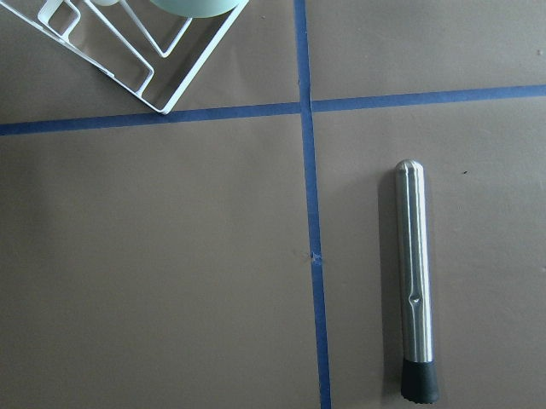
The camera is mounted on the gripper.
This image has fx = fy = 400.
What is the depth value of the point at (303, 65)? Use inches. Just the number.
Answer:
13.4
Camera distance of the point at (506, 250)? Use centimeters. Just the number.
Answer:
35.3
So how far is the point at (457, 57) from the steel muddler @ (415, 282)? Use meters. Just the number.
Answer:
0.197
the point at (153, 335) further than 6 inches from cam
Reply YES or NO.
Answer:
YES.
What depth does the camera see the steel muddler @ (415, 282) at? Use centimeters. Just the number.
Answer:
34.3
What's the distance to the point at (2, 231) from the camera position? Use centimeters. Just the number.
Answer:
34.8
